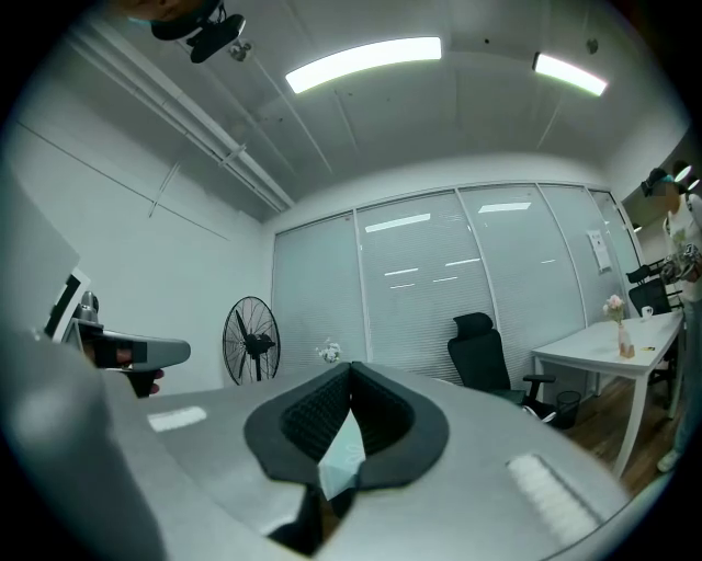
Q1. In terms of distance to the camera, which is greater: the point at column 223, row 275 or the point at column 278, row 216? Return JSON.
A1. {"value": "point at column 278, row 216"}

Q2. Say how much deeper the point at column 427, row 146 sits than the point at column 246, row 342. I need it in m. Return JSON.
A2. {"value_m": 0.50}

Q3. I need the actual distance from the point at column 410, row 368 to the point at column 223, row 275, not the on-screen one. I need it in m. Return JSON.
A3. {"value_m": 2.04}

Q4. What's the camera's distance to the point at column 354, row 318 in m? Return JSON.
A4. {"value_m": 1.48}

